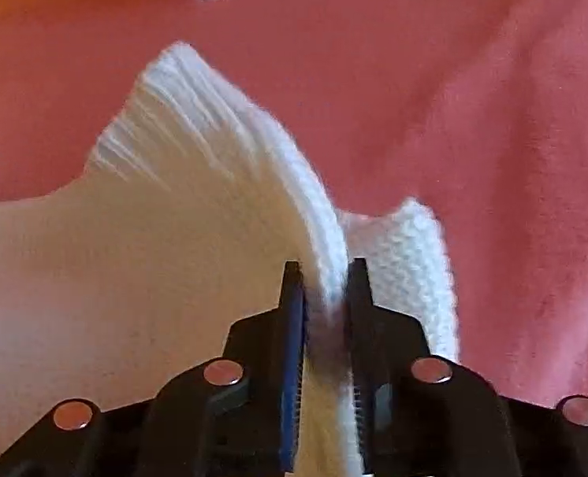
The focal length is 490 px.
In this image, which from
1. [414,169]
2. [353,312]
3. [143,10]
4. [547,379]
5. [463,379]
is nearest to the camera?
[463,379]

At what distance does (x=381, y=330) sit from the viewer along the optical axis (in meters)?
0.095

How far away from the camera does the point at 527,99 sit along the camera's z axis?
208 mm

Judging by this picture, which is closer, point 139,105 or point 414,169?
point 139,105

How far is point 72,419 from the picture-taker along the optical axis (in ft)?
0.231

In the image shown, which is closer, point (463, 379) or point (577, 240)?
point (463, 379)

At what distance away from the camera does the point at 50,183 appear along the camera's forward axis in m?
0.251

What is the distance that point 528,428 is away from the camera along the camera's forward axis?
72 mm

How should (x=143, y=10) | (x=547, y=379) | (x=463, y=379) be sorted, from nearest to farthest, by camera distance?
(x=463, y=379)
(x=547, y=379)
(x=143, y=10)

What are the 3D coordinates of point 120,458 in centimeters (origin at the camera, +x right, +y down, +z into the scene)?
(-2.9, 3.8, 7.2)

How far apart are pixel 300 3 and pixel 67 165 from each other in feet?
0.552

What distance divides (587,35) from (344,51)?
138 mm

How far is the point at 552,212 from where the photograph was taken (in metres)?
0.184

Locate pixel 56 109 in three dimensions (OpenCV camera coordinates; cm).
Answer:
(-15.4, -7.7, 27.7)

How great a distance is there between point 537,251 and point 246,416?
0.489 ft

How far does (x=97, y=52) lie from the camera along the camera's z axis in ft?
0.953

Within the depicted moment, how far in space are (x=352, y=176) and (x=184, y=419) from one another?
16.2 centimetres

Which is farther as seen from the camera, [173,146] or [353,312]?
[173,146]

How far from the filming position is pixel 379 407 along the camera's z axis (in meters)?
0.078

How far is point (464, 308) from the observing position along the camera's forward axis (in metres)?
0.179

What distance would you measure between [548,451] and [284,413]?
0.044m

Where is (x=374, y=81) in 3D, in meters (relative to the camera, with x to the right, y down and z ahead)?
(0.041, -0.079, 0.233)

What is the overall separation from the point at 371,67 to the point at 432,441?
0.205 m
